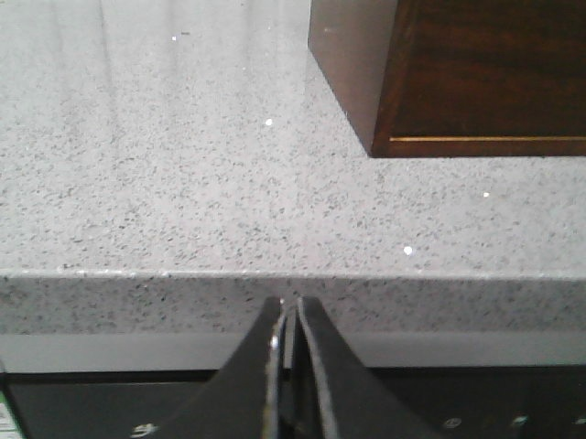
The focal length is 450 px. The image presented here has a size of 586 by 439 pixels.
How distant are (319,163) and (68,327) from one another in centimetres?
14.6

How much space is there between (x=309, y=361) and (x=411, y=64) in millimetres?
205

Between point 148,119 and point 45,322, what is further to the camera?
point 148,119

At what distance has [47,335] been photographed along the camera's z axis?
189mm

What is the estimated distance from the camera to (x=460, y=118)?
10.49 inches

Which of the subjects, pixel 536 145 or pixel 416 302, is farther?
pixel 536 145

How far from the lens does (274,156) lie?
0.259m

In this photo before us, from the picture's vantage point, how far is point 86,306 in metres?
0.182

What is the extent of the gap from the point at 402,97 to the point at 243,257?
0.449 ft

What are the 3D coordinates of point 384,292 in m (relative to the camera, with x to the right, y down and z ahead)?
(0.038, 0.039, 0.187)

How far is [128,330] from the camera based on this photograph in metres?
0.190

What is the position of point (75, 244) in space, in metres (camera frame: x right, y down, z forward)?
(-0.092, 0.019, 0.190)

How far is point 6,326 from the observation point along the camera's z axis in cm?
18.5

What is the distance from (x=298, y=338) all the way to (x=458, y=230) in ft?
0.455

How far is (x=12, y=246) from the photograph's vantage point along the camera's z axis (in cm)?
18.7

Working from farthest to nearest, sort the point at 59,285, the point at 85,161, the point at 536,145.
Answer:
the point at 536,145, the point at 85,161, the point at 59,285

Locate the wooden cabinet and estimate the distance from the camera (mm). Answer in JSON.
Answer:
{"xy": [457, 73], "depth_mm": 251}

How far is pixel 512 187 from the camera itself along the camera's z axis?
24.0 cm
